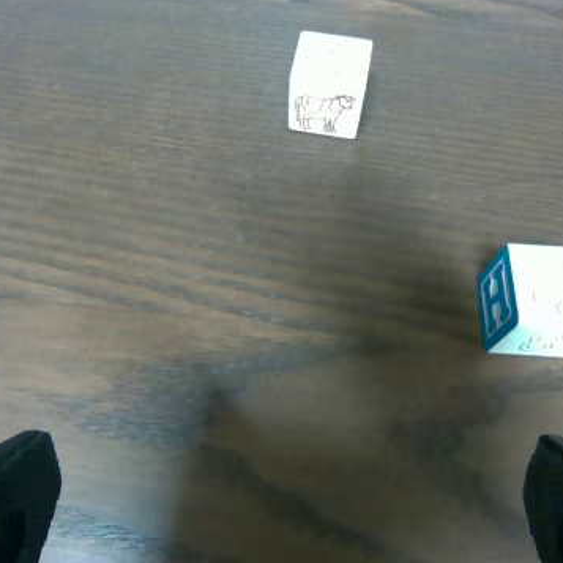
<question>Sliding a ruler held flat across the picture from its top edge downward, which of the blue-sided cube located at 495,286 or the cow drawing does the ruler reach first? Return JSON.</question>
<answer>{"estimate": "the cow drawing"}</answer>
<question>If the aim is to nudge the blue-sided cube located at 495,286 so it ends up further from the cow drawing, should the gripper contact the blue-sided cube located at 495,286 on its left or right side from the camera's perspective? Return JSON.</question>
<answer>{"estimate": "left"}</answer>
<question>Put a dot at the midpoint of the blue-sided cube located at 495,286 and the cow drawing: is the blue-sided cube located at 495,286 to the dot's left or right? Return JSON.</question>
<answer>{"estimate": "right"}</answer>
